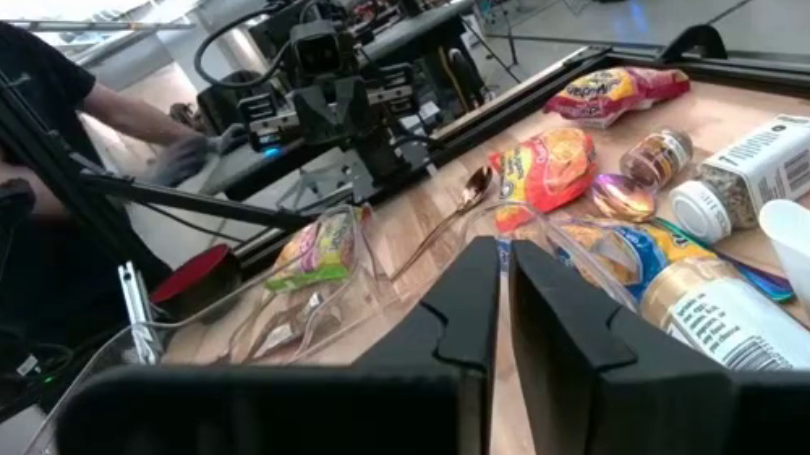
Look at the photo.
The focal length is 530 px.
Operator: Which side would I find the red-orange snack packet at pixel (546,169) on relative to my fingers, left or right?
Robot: right
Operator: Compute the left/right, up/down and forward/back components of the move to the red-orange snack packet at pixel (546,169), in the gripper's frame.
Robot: right 3.1 inches, down 4.9 inches, forward 15.4 inches
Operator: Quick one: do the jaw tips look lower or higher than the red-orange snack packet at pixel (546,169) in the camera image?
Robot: lower
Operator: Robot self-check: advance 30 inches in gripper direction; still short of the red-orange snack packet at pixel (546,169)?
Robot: nope
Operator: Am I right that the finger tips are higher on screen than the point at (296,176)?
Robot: nope
